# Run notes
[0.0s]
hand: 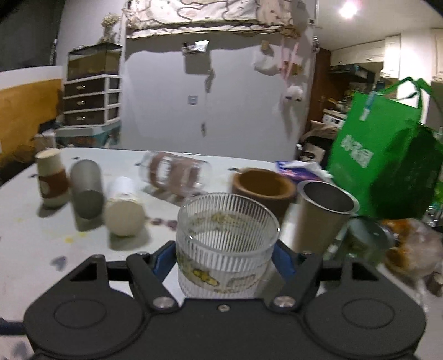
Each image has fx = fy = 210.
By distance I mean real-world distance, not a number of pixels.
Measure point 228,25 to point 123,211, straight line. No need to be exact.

1.13 metres

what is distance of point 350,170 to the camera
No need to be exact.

0.40 metres

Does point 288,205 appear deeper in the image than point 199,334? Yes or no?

yes

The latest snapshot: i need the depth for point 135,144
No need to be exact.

1.23 metres

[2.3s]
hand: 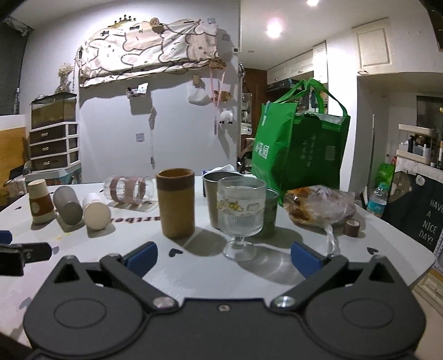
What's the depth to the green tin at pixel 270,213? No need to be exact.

0.37 metres

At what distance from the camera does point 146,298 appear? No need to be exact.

0.05 metres

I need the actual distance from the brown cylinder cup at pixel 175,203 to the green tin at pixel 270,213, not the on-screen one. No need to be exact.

0.17 metres

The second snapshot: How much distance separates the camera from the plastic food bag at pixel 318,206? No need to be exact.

0.41 metres

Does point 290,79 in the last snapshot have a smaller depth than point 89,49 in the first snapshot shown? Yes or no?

no

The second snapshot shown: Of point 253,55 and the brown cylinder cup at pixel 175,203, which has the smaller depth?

the brown cylinder cup at pixel 175,203

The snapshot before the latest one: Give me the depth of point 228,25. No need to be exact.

0.86 metres

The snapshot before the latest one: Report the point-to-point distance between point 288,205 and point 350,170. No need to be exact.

0.30 metres

